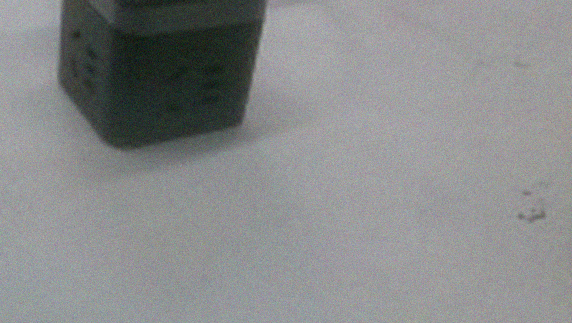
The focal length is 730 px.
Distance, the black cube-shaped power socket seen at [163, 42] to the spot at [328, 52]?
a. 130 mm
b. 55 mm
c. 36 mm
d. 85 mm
a. 130 mm
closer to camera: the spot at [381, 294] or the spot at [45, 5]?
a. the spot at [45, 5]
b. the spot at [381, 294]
b. the spot at [381, 294]
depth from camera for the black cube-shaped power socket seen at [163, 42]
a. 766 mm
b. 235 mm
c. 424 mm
b. 235 mm
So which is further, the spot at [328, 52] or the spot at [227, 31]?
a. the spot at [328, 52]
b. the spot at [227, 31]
a. the spot at [328, 52]
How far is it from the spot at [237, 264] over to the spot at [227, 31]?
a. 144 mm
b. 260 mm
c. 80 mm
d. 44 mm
c. 80 mm
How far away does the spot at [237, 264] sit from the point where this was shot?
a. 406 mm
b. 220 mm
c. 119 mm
b. 220 mm
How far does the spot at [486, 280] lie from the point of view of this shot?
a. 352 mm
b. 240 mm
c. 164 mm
b. 240 mm
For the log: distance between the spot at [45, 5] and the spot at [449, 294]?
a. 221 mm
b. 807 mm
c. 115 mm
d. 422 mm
a. 221 mm
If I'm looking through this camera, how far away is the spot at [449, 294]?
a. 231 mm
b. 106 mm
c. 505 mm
a. 231 mm
